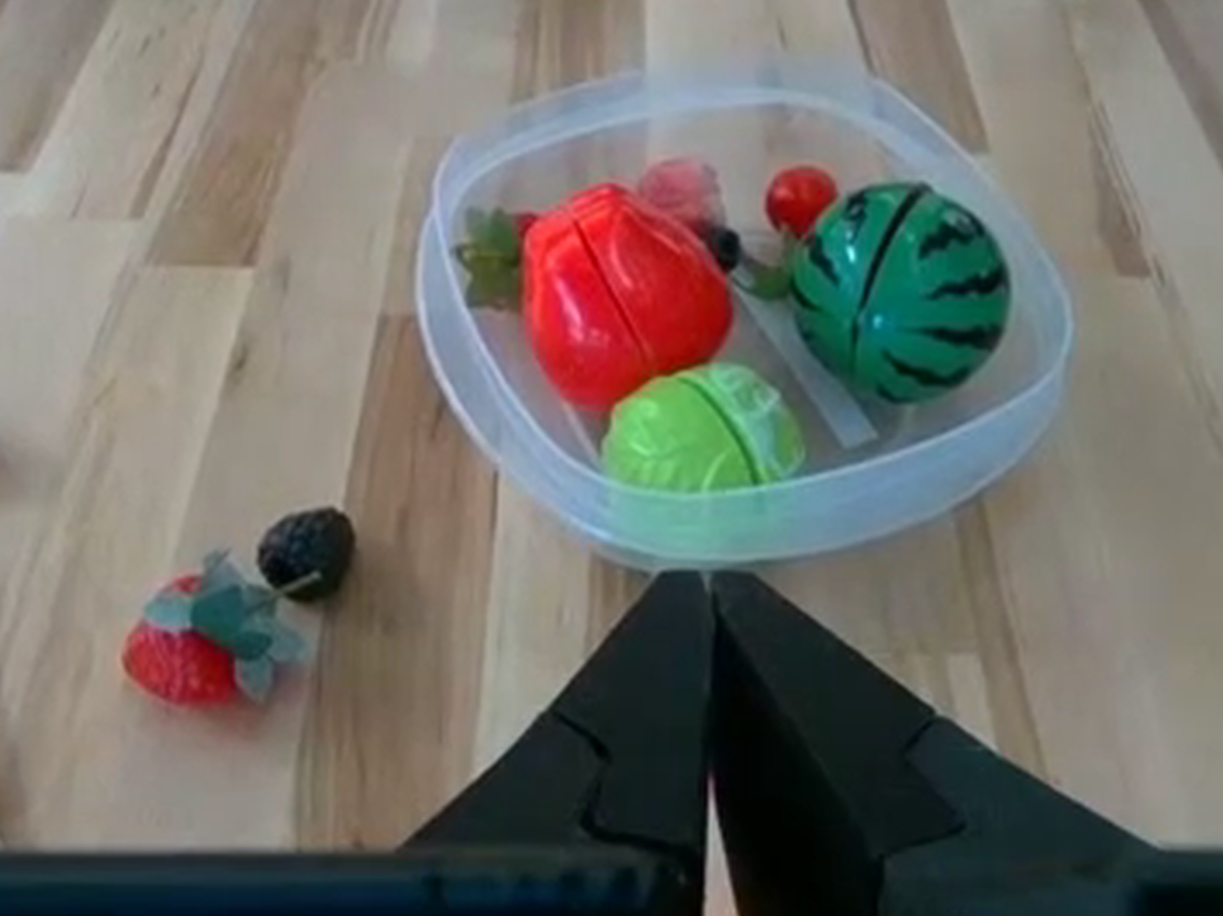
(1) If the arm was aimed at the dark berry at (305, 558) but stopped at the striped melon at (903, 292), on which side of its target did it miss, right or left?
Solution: Right
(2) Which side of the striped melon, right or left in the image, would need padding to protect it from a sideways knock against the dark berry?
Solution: Left
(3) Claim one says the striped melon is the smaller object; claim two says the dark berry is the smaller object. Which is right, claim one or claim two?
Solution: Claim two
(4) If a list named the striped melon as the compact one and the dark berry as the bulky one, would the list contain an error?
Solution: Yes
